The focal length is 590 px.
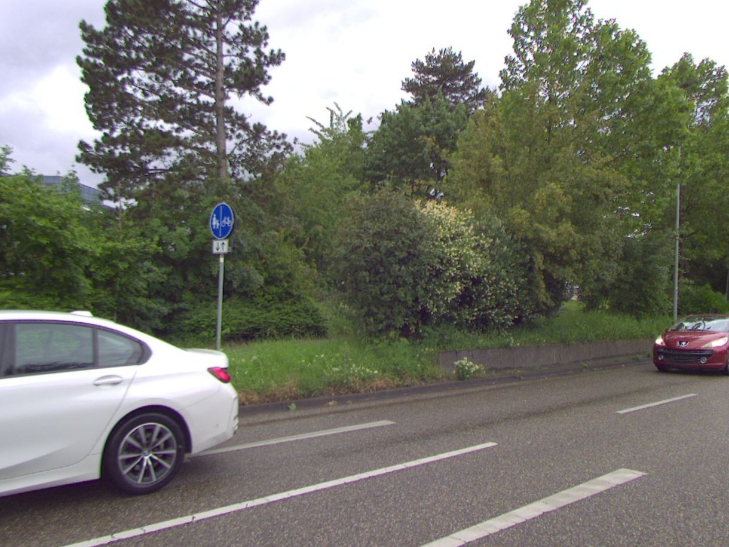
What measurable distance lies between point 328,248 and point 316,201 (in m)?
18.9

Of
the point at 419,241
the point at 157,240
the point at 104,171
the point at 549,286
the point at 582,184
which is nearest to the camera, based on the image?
the point at 419,241

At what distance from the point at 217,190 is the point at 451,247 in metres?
9.35

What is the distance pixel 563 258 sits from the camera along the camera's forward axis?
14519mm

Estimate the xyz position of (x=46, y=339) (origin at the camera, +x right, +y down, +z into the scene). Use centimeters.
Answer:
(-240, 48, 451)

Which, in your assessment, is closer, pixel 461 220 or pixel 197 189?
pixel 461 220

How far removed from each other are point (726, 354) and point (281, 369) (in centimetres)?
1032

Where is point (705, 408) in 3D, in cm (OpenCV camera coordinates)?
(516, 195, 880)

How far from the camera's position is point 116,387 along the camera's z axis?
468cm

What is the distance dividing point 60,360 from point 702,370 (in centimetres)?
1370

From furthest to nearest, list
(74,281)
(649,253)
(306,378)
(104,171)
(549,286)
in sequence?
(104,171), (649,253), (549,286), (74,281), (306,378)

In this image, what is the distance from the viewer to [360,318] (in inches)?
475

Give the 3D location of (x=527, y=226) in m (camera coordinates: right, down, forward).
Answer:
(3.84, -1.06, 13.90)

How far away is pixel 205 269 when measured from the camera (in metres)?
18.5

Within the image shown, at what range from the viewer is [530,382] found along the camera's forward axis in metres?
11.8

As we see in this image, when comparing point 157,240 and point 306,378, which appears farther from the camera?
point 157,240

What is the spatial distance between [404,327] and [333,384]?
4.40m

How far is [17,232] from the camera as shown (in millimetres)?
13322

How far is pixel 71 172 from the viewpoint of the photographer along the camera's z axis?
17.6 m

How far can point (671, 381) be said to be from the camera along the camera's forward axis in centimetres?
1211

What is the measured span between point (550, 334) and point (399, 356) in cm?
561

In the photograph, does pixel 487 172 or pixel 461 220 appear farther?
pixel 487 172

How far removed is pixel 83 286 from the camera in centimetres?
1367
